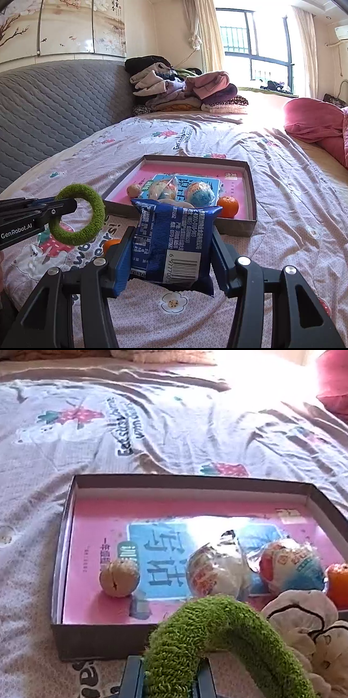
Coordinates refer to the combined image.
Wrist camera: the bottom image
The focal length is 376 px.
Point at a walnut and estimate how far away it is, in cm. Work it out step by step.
Pixel: (119, 576)
Edge pixels: (99, 578), (138, 578)
Span in the image = 138 - 99 = 39 px
True span ≈ 3.1 cm
Distance = focal length * true span / span in the image = 376 * 3.1 / 39 = 29.9 cm
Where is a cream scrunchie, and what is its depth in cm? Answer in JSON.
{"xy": [335, 658], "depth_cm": 24.0}
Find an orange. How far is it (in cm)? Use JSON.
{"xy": [346, 583], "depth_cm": 30.7}
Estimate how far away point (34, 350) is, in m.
1.045
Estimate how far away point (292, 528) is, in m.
0.417
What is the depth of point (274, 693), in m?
0.134
